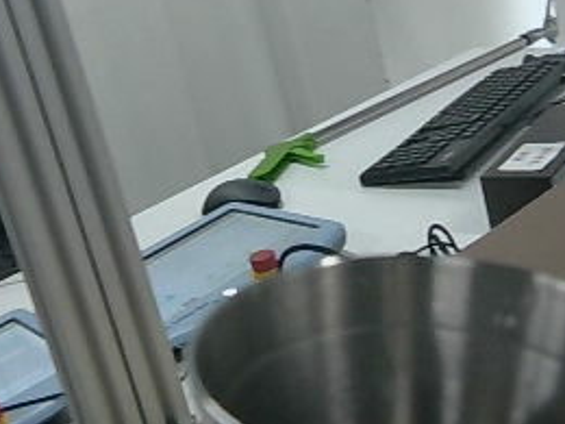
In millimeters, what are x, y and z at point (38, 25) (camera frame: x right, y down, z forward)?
(-130, -100, 536)

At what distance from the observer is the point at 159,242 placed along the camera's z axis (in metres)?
1.220

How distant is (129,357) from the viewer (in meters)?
0.599

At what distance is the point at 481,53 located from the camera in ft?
5.795

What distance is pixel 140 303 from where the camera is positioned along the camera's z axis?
0.599 metres

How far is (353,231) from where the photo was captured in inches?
46.03

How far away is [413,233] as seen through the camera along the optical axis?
1.122 metres

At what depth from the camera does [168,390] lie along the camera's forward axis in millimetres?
619

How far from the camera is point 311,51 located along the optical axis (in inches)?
105.56

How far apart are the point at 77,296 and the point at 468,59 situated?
1281 millimetres

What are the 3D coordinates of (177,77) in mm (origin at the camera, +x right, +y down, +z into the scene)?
(-303, -387, 2892)

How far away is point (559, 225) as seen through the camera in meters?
0.827

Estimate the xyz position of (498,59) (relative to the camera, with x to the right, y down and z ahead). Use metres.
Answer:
(0.378, -0.265, 1.739)
